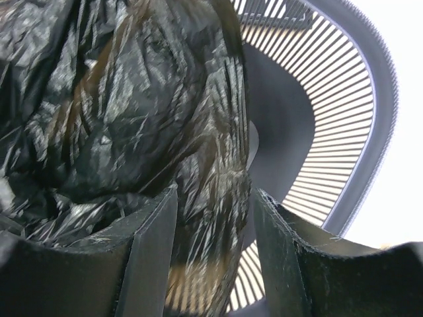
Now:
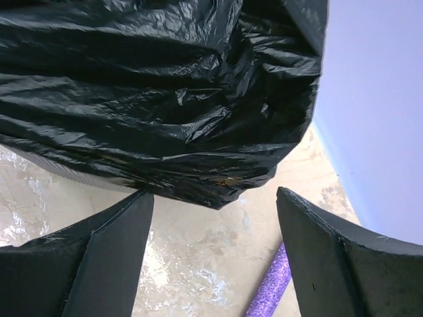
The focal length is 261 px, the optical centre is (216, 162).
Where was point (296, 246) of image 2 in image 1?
on the gripper
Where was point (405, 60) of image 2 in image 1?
out of view
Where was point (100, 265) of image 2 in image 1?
on the gripper
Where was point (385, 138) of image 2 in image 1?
out of view
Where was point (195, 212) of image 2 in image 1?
hidden
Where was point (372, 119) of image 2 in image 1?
out of view
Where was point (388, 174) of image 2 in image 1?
out of view
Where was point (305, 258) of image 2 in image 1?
on the gripper
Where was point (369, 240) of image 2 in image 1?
on the gripper
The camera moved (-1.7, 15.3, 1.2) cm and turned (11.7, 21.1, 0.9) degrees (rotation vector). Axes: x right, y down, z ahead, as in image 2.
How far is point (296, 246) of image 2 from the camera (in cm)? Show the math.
Same point in image 1: it moves with the camera, so can't triangulate
Depth ≈ 11.3 cm
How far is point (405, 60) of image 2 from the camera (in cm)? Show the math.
Same point in image 1: out of view, so can't triangulate
Depth ≈ 43.0 cm
